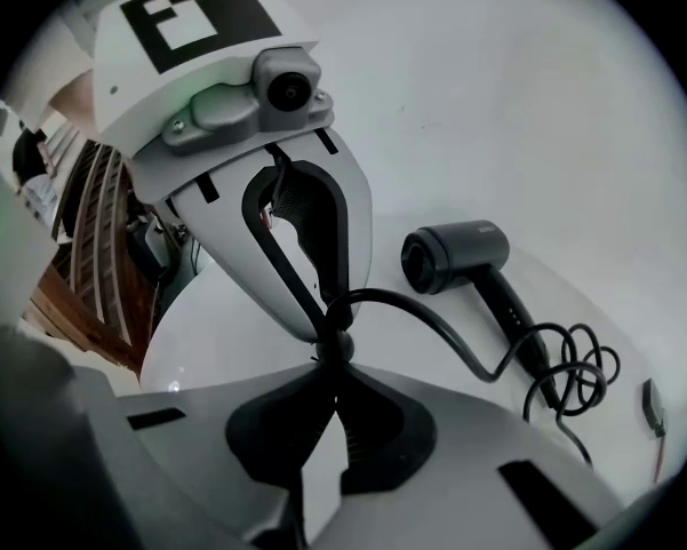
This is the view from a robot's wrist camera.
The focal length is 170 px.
What is the true 3D distance from the black plug at (335, 343) to the spot at (377, 246) (meters)? 0.210 m
does the spot at (185, 336) sit further than 0.5 m away from the lens Nope
Which is more close to camera, the black plug at (335, 343) or the spot at (390, 325)? The black plug at (335, 343)
